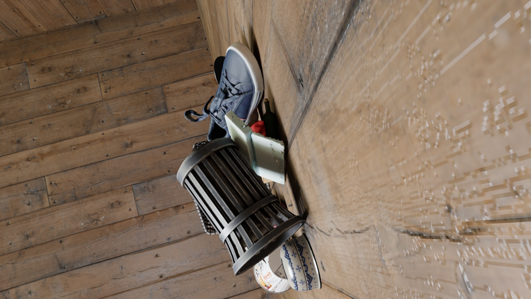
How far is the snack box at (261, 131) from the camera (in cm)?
95.3
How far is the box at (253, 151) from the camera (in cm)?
79.1
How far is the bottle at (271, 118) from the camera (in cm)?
75.5
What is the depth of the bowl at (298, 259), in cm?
79.0
